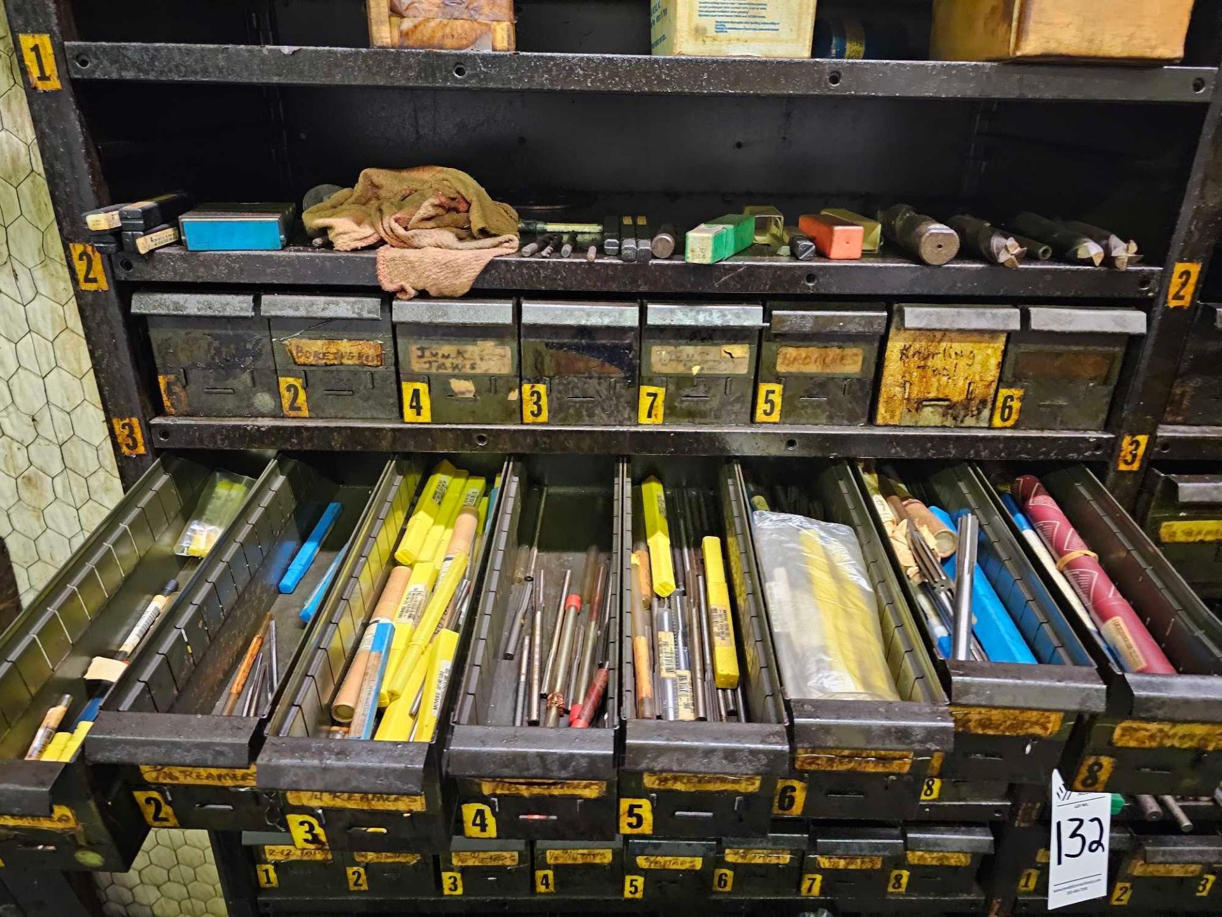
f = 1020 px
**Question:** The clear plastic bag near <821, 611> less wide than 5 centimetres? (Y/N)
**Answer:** N

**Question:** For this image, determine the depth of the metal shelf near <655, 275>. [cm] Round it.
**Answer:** 82

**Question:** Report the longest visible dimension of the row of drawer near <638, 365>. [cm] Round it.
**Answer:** 82

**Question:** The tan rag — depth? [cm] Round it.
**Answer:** 85

